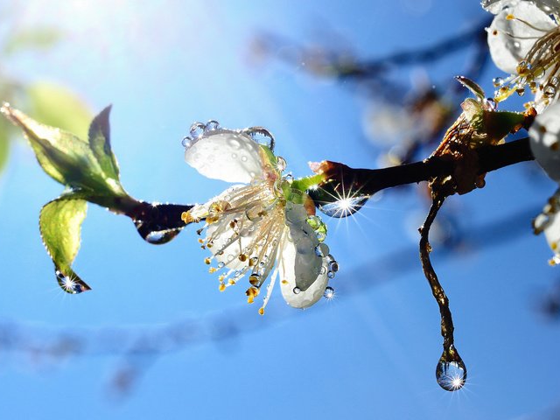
Q: So how far is the glistening water bead at (344, 206) from the white petal at (301, 262), in millimetres? Reply in plain English.
A: The white petal at (301, 262) lies at a distance from the glistening water bead at (344, 206) of about 10 mm.
Q: So how far is the green leaf at (70, 162) from the white flower cluster at (258, 220), in millimetres? Reply in plain English.
A: The white flower cluster at (258, 220) lies at a distance from the green leaf at (70, 162) of about 23 mm.
Q: So how far is the surface at (507, 7) from the surface at (217, 236), in millimetres? Reply in plain English.
A: The surface at (217, 236) lies at a distance from the surface at (507, 7) of about 44 mm.
Q: So how far is the surface at (504, 120) from the surface at (255, 248), in millimetres? Reply in plain English.
A: The surface at (255, 248) lies at a distance from the surface at (504, 120) of about 32 mm.
Q: Could you estimate how far the glistening water bead at (344, 206) is from the camera, in millimetres? Reply in plain English.
A: Looking through the camera, the glistening water bead at (344, 206) is about 78 mm away.
Q: What depth does the camera see the green leaf at (70, 162) at, in millimetres? Reply in plain English.
A: Seen from the camera, the green leaf at (70, 162) lies at a depth of 82 mm.
Q: How far away from the viewer does the white petal at (301, 262) sit, in millimetres? Reply in plain English.
A: Relative to the camera, the white petal at (301, 262) sits at a depth of 86 mm.
Q: what depth is the white flower cluster at (258, 220) at
In millimetres, please. Reply in plain English.
A: From the look of it, the white flower cluster at (258, 220) is 93 mm from the camera.
